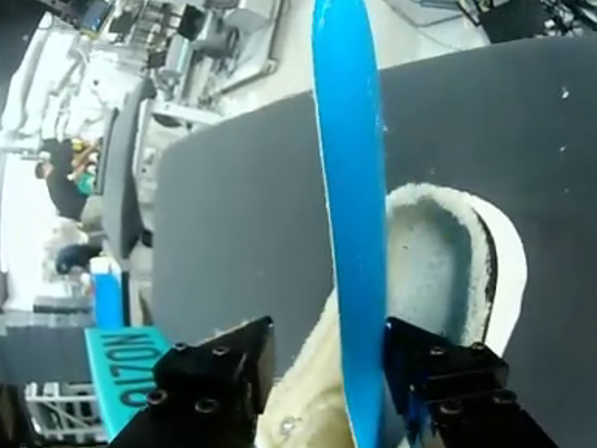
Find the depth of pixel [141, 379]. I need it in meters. 0.408 m.
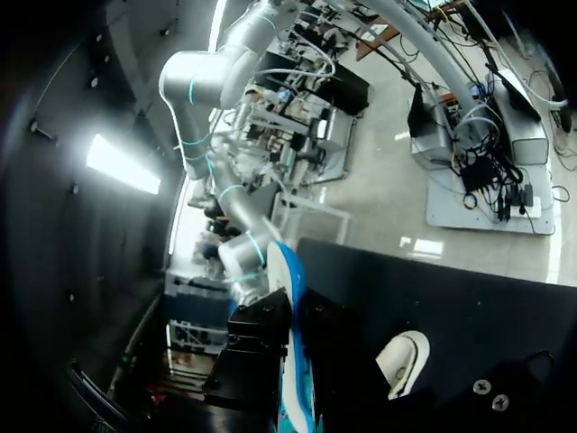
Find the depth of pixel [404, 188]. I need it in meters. 1.140 m.
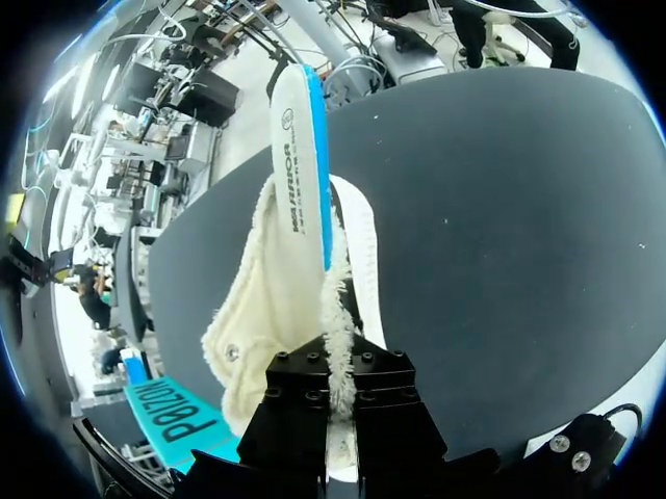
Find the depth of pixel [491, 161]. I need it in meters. 0.126 m.
